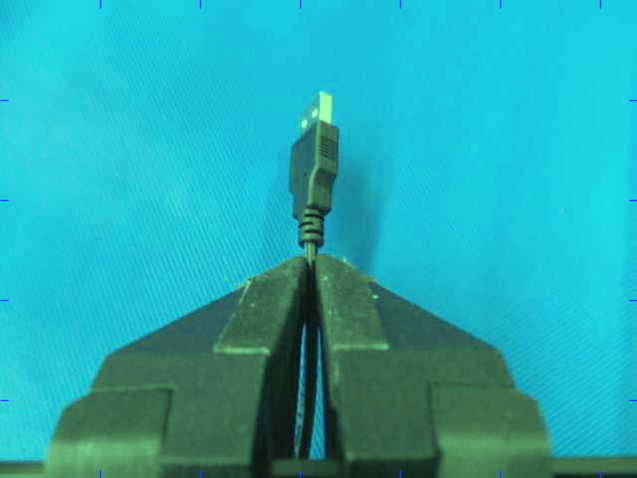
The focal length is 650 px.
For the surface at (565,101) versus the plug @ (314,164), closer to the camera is the plug @ (314,164).
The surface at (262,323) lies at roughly 10.9 cm from the camera.
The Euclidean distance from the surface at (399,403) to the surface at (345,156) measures 12.7 cm.
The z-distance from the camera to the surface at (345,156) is 19.9 cm.
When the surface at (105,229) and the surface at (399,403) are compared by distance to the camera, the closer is the surface at (399,403).
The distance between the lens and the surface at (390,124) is 20.5 cm.
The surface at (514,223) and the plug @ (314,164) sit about 7.3 cm from each other.
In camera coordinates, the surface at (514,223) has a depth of 19.1 cm.
